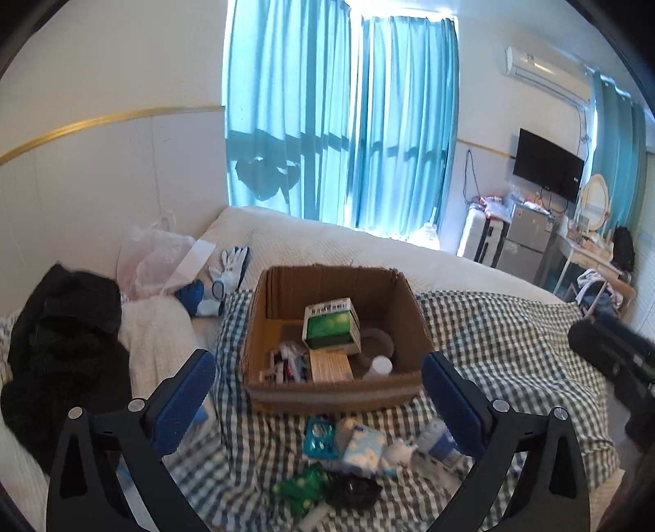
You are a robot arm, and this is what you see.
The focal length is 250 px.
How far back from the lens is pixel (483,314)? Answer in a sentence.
The camera depth at pixel (483,314) is 18.3 in.

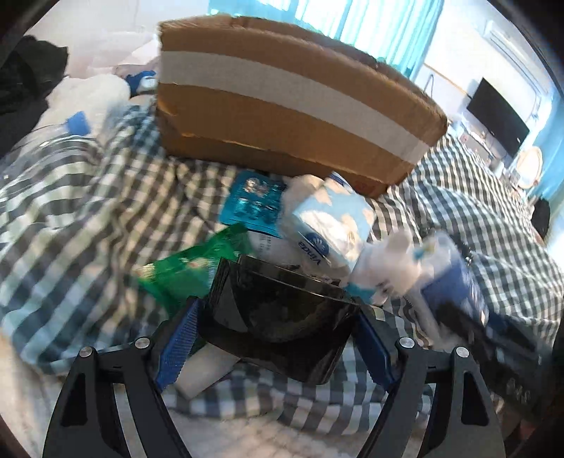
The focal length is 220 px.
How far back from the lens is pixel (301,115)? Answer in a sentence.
The camera depth at pixel (301,115) is 6.1 in.

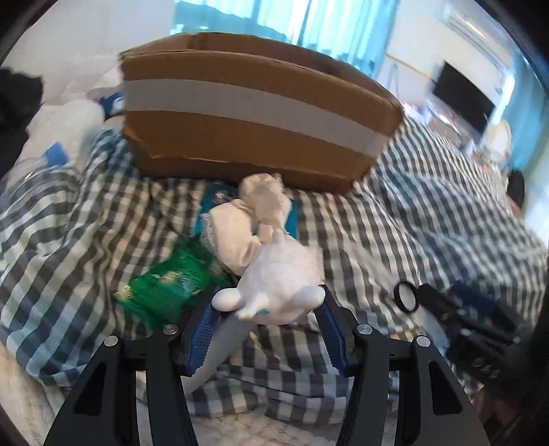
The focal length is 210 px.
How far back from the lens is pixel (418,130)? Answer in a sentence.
The camera depth at pixel (418,130) is 12.4 in.

